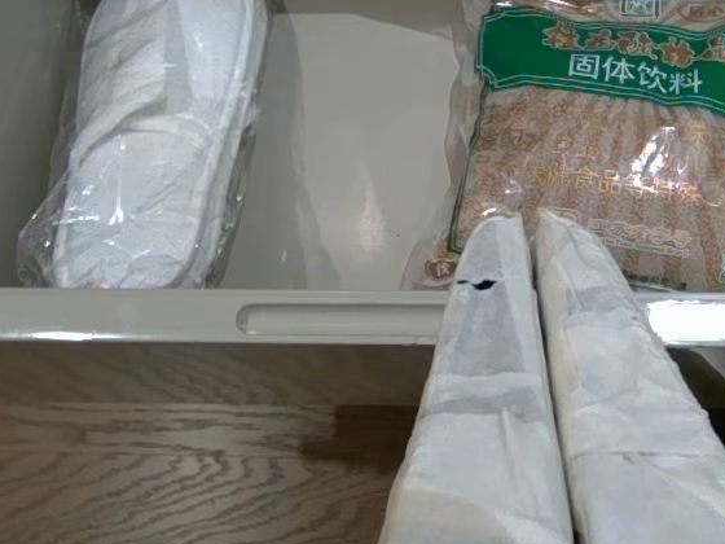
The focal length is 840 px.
**Question:** Pixel x=342, y=157 is how far from the camera?
**Answer:** About 568 mm

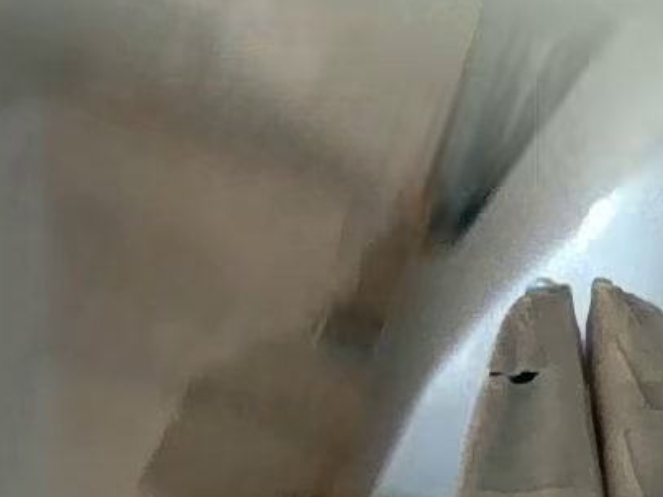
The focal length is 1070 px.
**Question:** Pixel x=384, y=122 is how far from the camera?
**Answer:** About 792 mm

